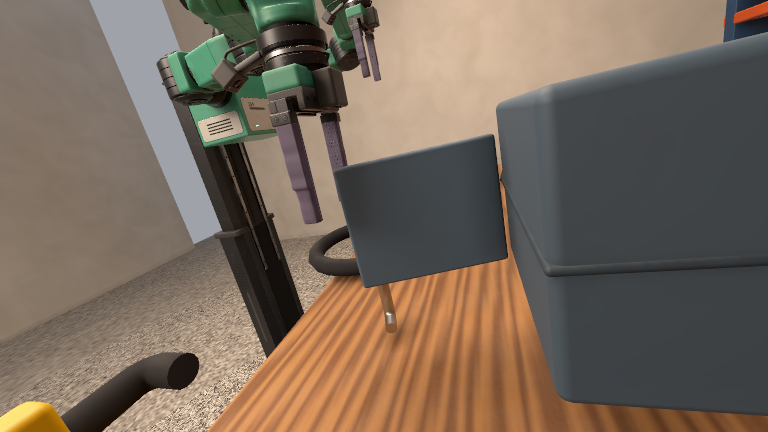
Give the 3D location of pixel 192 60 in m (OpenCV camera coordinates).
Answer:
(-0.384, -0.312, 0.586)

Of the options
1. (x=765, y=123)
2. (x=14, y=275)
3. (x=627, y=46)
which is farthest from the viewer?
(x=14, y=275)

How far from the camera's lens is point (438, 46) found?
8.995 ft

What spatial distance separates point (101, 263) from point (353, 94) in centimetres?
356.7

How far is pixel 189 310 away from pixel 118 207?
7.459 feet

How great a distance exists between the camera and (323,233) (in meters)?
3.757

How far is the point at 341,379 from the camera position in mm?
349

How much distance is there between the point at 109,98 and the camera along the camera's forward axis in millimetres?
3757

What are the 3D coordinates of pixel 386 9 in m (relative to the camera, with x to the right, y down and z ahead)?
(0.024, -1.949, 2.758)

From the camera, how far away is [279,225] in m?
3.903

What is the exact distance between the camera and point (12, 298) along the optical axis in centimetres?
279.1

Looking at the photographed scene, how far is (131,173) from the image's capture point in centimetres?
388.6

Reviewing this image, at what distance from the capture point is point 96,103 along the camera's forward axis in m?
3.618

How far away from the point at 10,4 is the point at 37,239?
2.452m

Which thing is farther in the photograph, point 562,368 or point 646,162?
point 562,368

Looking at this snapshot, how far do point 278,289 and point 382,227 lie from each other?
2.788 feet

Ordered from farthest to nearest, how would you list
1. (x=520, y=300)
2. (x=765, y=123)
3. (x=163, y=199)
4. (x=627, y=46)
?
(x=163, y=199) > (x=627, y=46) > (x=520, y=300) > (x=765, y=123)

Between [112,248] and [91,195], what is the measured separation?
0.667 metres

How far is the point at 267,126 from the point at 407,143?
7.901 feet

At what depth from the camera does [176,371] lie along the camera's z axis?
0.172 metres

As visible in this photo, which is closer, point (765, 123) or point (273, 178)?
point (765, 123)

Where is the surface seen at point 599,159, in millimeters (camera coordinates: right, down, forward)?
(94, -25, 127)

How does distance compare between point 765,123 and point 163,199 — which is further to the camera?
point 163,199
